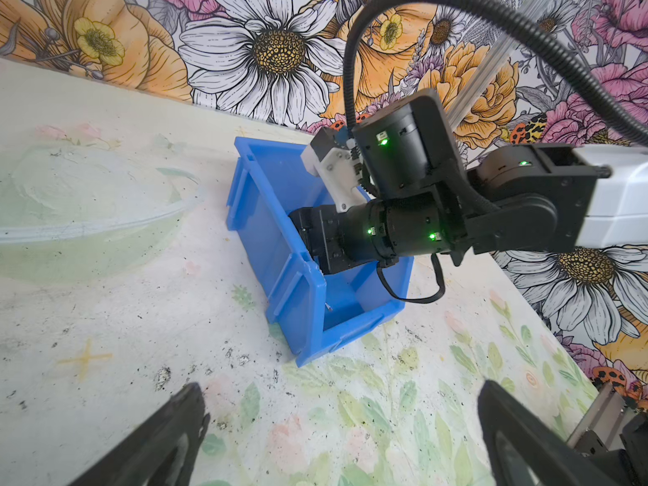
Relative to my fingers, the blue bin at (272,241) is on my left.
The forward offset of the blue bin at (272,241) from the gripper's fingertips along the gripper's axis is twenty-two centimetres.
